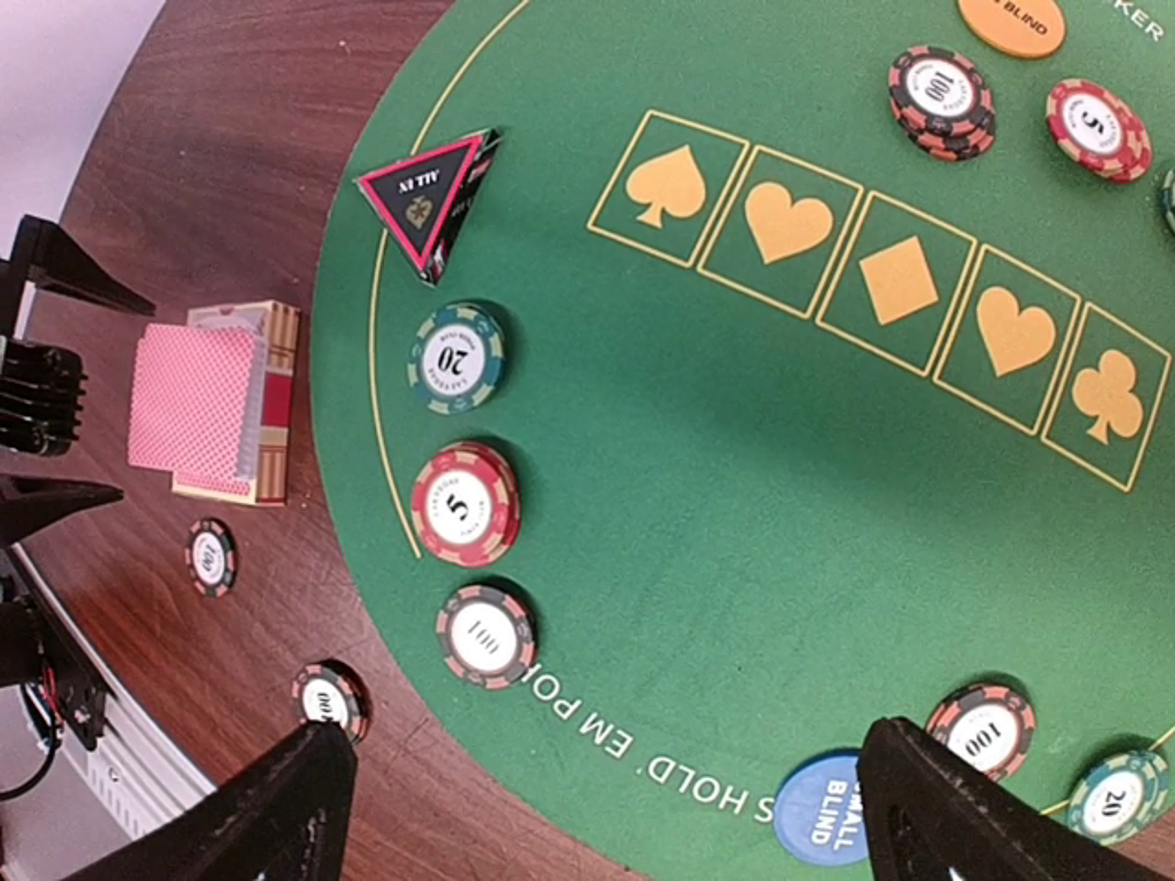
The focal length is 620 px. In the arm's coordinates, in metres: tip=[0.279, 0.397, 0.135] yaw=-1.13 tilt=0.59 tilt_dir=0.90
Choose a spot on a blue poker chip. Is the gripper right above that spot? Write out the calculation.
Blue poker chip: pixel (459, 347)
Spot straight below the gripper: (704, 628)
Gap right in the picture ≈ -0.085 m
Gap up in the picture ≈ 0.101 m
Picture right, in the arm's axes = (cos(yaw), sin(yaw)) = (cos(-1.13), sin(-1.13)) = (0.427, -0.904)
Picture up, in the arm's axes = (-sin(yaw), cos(yaw)) = (0.904, 0.427)
Move = gap right · picture right + gap up · picture up = -0.085 · (0.427, -0.904) + 0.101 · (0.904, 0.427) = (0.055, 0.120) m
Target = tip + move = (0.279, 0.397) + (0.055, 0.120) = (0.334, 0.517) m
Length of the move = √(0.055² + 0.120²) = 0.132 m
Lined up (within 0.02 m)? 0.132 ≥ 0.02, so no
